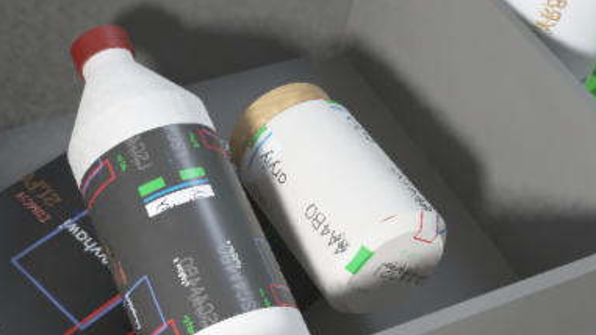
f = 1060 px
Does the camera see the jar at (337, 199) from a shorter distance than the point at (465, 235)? yes
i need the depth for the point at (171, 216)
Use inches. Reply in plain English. The depth is 17.6 in.
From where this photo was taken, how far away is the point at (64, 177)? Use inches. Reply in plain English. Roughly 21.6 in.
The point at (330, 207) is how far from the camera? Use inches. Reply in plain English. 19.2 in from the camera.
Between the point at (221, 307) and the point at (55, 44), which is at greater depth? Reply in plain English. The farther one is the point at (55, 44).
